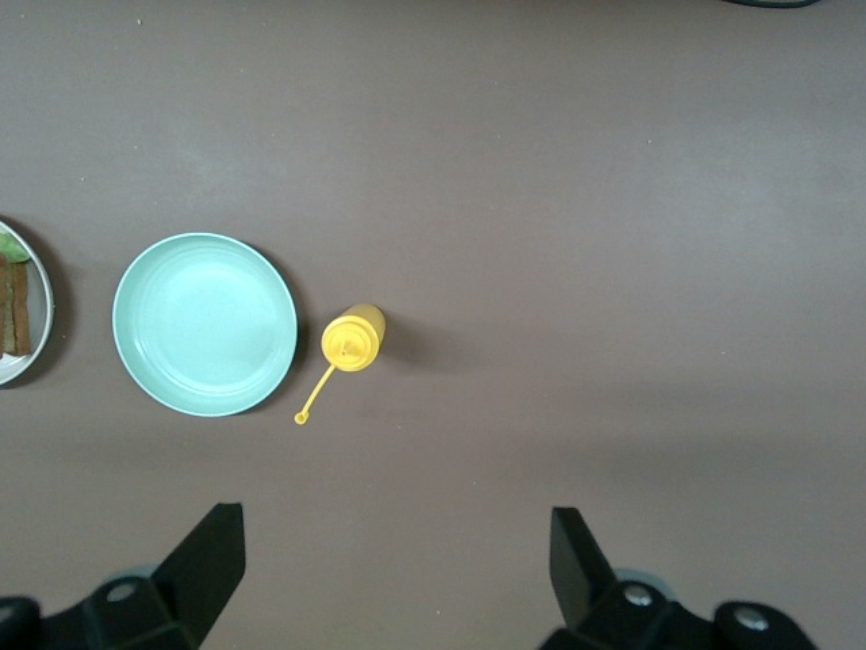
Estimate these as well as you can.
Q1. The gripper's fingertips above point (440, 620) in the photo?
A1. Yes

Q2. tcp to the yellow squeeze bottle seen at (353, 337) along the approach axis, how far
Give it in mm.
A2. 272 mm

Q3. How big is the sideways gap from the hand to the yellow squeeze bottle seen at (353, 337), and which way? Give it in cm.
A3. Left 5.4 cm

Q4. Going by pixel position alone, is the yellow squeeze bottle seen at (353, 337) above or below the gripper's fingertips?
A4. Above

